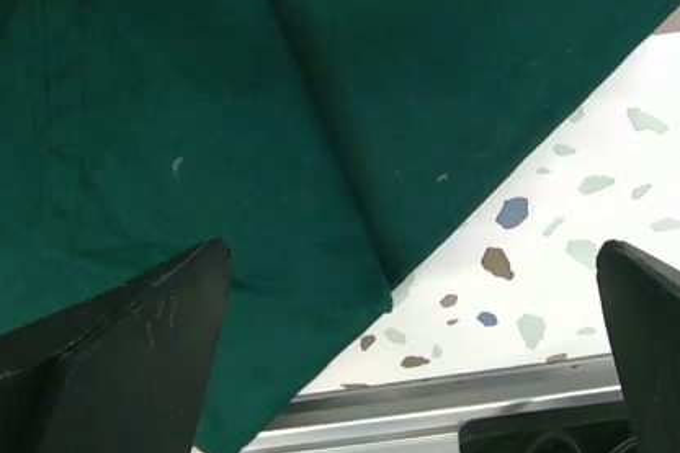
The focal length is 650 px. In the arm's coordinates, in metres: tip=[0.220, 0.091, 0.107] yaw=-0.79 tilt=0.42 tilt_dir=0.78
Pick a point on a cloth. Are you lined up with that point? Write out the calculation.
Cloth: pixel (277, 15)
Going straight down, the gripper lands at: (415, 111)
Error right in the image ≈ -0.047 m
Error up in the image ≈ 0.035 m
Image right, in the arm's axes = (cos(yaw), sin(yaw)) = (cos(-0.79), sin(-0.79)) = (0.704, -0.710)
Image up, in the arm's axes = (-sin(yaw), cos(yaw)) = (0.710, 0.704)
Move = error right × image right + error up × image up = -0.047 × (0.704, -0.710) + 0.035 × (0.710, 0.704) = (-0.008, 0.058) m
Goal = tip + move = (0.220, 0.091) + (-0.008, 0.058) = (0.212, 0.149) m
Distance to move = √((-0.008)² + 0.058²) = 0.059 m
Lined up (within 0.02 m)? 0.059 ≥ 0.02, so no
